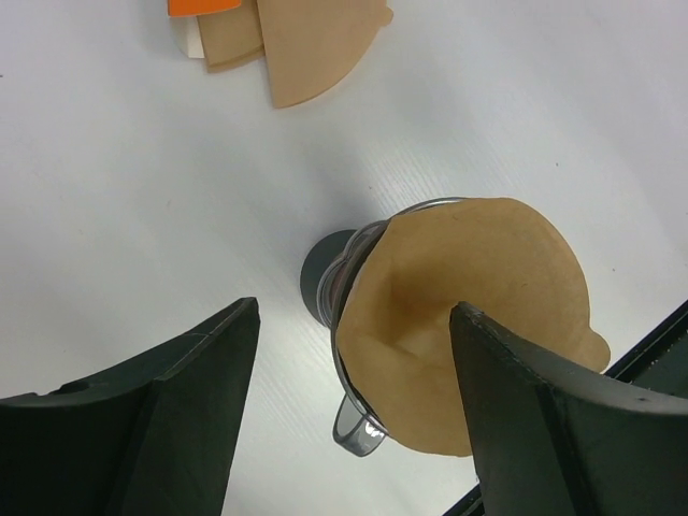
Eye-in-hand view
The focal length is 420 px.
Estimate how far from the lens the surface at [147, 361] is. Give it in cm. 9.0 cm
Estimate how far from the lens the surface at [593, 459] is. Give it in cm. 6.0 cm
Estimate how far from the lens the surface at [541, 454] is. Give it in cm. 7.7 cm
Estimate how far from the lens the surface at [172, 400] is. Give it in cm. 8.2 cm
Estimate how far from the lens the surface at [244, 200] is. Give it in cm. 35.4 cm
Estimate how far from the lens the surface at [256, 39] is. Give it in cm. 34.2 cm
